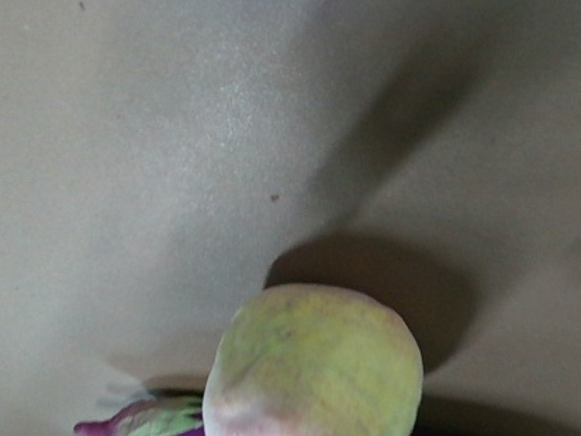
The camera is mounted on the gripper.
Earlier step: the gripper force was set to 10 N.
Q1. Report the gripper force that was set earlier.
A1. 10 N

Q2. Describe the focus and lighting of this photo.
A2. The photo is a little blurry and dimly lit, with dark shadows on the surface.

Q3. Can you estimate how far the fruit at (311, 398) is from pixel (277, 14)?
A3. 4.3 inches.

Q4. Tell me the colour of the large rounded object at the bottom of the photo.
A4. It is mostly yellowish-green, with pale pinkish edges.

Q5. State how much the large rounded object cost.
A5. I can't tell its price from the photo.

